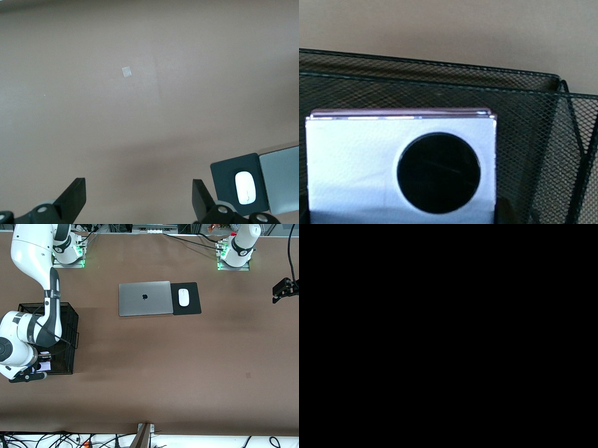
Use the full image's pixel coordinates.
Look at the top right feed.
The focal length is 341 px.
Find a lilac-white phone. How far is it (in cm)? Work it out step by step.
Position in the image: (401, 212)
Endpoints: (308, 202), (495, 201)
Span in the image = √((495 - 308)² + (202 - 201)²) = 187 px
Actual span ≈ 7.5 cm
Depth = focal length × actual span / span in the image = 341 × 7.5 / 187 = 13.7 cm
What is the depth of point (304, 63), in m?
0.258
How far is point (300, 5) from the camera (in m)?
0.249
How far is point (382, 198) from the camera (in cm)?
13.4
